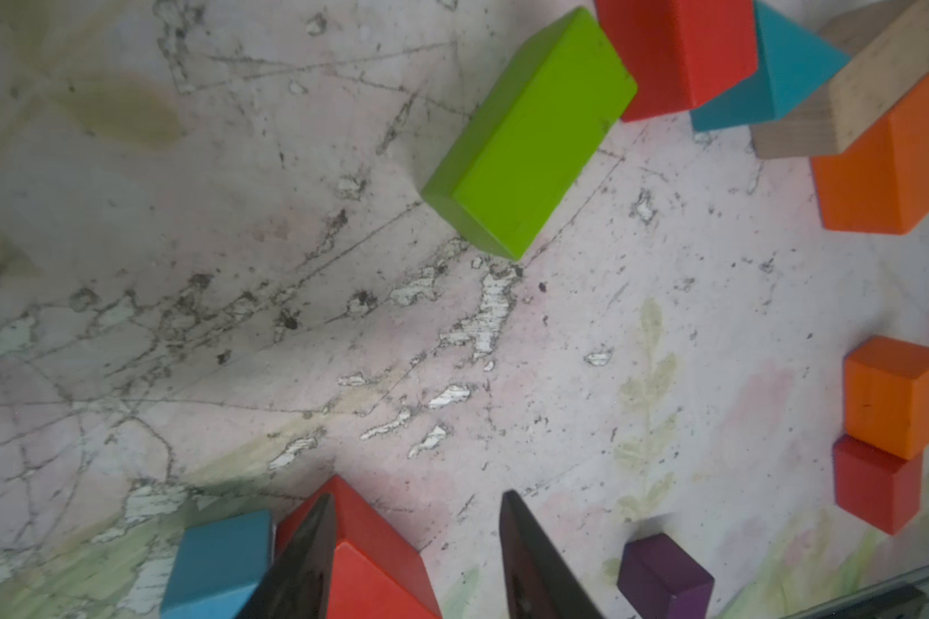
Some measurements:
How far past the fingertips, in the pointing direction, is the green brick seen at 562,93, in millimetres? 56mm
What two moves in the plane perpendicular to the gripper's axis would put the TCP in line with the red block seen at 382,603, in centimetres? Left by 1.2cm / down by 5.4cm
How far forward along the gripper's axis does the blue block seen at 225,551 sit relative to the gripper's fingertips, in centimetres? 1.2cm
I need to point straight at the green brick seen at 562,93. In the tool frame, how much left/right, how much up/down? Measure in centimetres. Right by 4.0cm / up by 8.9cm
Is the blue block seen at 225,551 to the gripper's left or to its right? Left
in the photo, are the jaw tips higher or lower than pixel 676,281 Lower
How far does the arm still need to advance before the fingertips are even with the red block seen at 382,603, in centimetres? 0.9cm
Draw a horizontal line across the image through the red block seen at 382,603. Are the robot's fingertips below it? No
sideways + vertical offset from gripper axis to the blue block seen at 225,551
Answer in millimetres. Left by 62mm / down by 34mm
